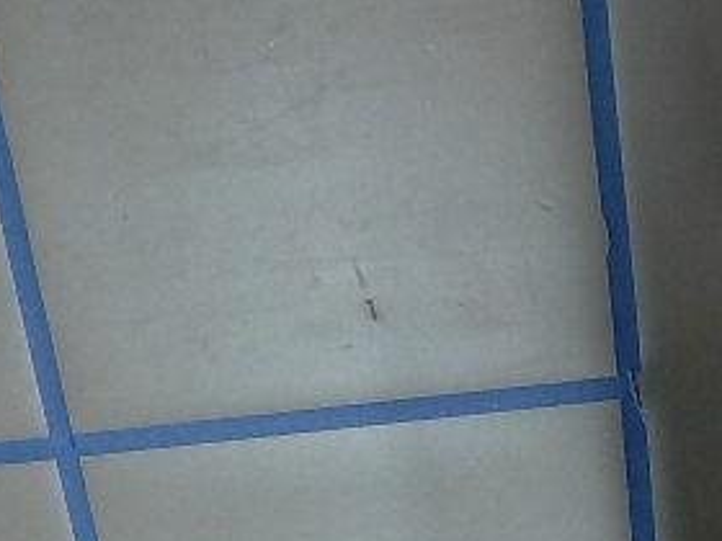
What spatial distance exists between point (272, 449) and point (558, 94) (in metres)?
0.191

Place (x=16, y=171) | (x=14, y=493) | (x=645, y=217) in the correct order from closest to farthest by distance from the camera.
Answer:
(x=645, y=217) < (x=16, y=171) < (x=14, y=493)

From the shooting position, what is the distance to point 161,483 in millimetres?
530

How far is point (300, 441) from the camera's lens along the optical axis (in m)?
0.515

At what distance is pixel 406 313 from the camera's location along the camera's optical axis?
19.44 inches

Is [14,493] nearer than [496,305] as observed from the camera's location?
No

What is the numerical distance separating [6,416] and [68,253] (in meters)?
0.078

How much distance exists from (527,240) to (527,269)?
1.2 cm

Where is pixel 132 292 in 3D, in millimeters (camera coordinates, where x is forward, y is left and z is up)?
(511, 92, -9)

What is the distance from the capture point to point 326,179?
0.485 metres

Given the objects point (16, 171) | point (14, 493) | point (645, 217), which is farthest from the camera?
point (14, 493)

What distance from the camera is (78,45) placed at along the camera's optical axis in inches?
19.26

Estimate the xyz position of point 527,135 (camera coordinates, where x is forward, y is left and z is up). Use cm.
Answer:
(46.8, -6.5, 5.3)

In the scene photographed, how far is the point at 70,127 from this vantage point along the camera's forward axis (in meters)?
0.498

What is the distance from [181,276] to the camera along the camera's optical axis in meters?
0.505

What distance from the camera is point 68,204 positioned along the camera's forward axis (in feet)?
1.659

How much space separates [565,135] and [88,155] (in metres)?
0.188

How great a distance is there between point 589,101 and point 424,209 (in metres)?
0.078

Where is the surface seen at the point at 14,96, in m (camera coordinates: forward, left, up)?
(0.499, 0.133, 0.067)

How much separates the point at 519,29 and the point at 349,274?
0.389ft

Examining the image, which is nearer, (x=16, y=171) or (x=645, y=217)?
(x=645, y=217)

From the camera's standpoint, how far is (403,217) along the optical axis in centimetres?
48.4

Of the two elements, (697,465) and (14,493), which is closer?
(697,465)
